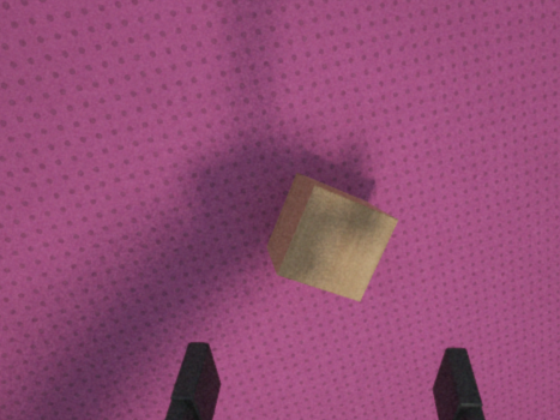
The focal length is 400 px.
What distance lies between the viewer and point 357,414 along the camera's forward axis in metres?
0.33

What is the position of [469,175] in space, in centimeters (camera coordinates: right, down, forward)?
(14.3, -2.5, 29.4)

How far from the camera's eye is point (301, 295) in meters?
0.30

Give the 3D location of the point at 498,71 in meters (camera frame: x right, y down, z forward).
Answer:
(0.155, -0.097, 0.281)

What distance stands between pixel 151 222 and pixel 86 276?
0.06 meters

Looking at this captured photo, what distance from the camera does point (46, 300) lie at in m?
0.27

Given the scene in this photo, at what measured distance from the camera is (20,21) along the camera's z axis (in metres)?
0.24

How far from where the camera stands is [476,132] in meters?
0.29

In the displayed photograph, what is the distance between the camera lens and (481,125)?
28.7cm

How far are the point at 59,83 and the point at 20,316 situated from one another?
14.6cm

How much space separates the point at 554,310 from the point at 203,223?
0.31 metres

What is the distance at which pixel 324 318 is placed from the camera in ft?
0.99

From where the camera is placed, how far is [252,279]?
28.8 centimetres

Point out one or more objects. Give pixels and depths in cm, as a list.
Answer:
- block (329, 238): 23.0 cm
